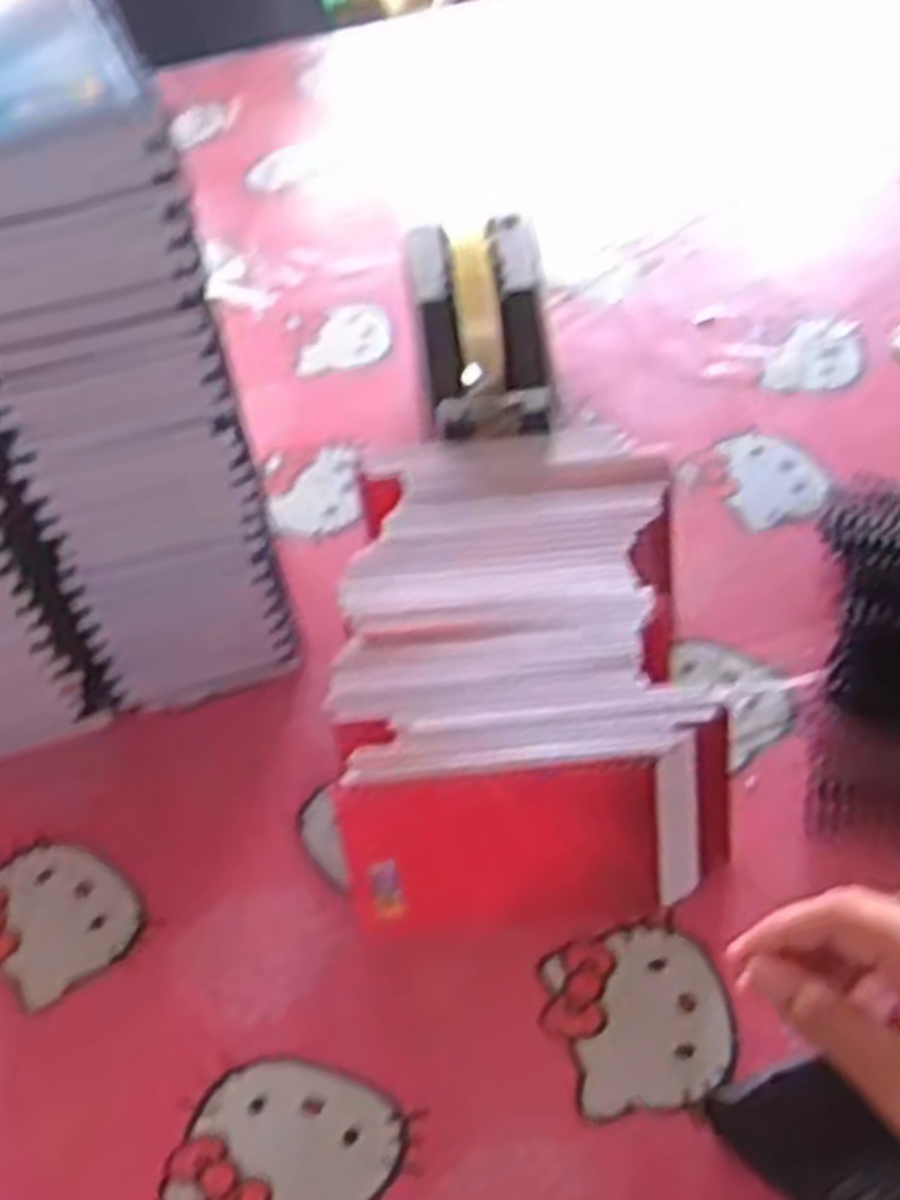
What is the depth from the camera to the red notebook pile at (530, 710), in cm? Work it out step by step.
Opposite edges: (527, 436), (527, 921)
Physical span across the view ≈ 22.7 cm
Apparent span = 921 − 436 = 485 px
Focal length ≈ 1210 px
Distance from the camera = focal length × physical span / apparent span = 1210 × 22.7 / 485 = 56.6 cm
